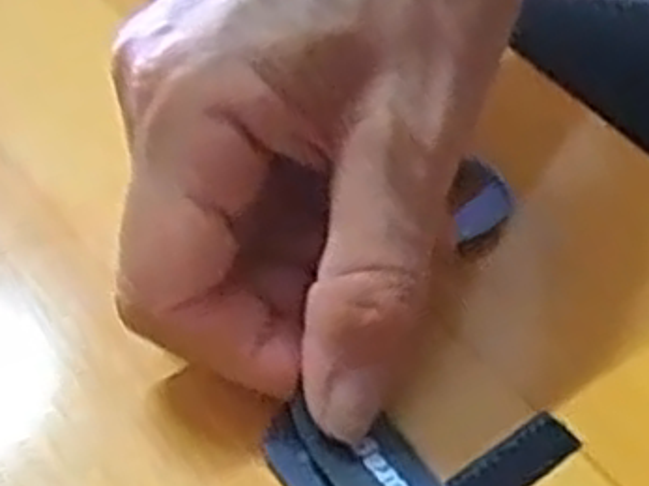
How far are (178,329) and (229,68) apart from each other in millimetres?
51

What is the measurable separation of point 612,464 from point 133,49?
0.127 meters

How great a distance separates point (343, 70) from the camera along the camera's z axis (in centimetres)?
22.8

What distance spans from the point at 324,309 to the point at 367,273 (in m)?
0.011

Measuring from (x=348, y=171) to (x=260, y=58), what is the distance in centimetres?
2.7

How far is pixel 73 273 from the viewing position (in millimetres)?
275

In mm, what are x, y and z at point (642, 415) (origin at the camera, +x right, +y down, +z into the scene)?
(67, 36, 262)

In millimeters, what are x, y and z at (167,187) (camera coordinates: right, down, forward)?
(-29, -10, 229)

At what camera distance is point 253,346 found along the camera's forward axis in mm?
241

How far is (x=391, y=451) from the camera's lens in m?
0.244

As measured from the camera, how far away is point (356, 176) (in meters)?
0.233

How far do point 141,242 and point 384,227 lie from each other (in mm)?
45

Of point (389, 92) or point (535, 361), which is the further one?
point (535, 361)

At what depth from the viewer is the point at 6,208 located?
286 millimetres

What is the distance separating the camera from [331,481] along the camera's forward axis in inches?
9.49

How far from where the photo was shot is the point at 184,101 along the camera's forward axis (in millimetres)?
226

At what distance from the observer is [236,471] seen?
0.244 m

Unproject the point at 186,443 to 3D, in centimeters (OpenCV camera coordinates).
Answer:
(-2.8, 4.1, 24.9)
